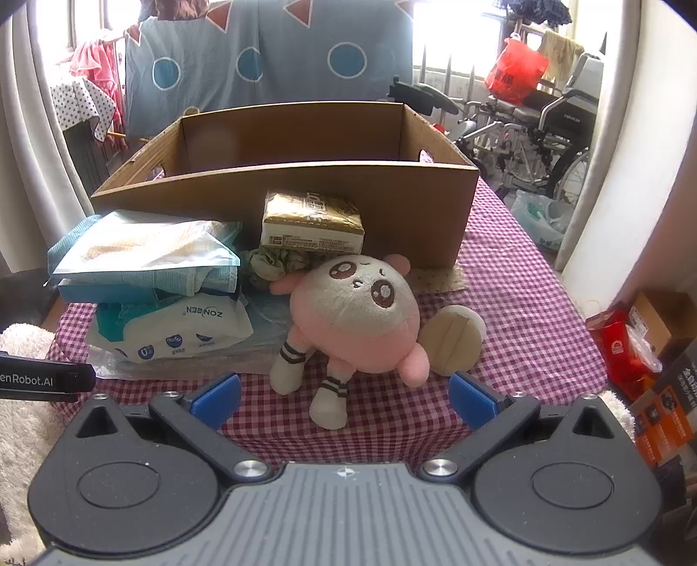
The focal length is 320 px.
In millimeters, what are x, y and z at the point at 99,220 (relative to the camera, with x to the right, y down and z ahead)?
(-201, -63, 206)

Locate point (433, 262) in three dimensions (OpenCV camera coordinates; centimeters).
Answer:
(8.7, -3.5, 31.6)

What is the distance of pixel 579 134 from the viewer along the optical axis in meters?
0.876

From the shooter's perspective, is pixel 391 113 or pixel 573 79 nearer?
pixel 391 113

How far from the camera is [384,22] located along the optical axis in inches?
47.23

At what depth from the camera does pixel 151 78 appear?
4.289ft

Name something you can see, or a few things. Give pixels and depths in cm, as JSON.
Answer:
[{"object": "red-and-white checked cloth", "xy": [514, 278], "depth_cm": 32.6}, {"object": "long open brown cardboard box", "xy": [305, 191], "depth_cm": 25.4}, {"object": "crumpled greenish cloth", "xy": [275, 261], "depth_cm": 24.2}, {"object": "gold-and-white wrapped block", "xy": [314, 221], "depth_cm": 21.9}]

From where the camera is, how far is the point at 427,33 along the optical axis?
1251mm

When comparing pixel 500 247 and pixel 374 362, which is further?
pixel 500 247

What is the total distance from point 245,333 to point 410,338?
0.117 meters

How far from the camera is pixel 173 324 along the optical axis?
21.3 cm

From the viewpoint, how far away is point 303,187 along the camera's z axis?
0.252 metres

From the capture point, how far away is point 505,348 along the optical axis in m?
0.258

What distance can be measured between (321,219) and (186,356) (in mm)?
145

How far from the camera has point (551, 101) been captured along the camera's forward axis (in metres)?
1.109

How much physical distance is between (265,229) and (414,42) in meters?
1.737

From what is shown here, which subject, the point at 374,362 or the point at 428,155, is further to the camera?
the point at 428,155

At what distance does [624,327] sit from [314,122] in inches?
37.13
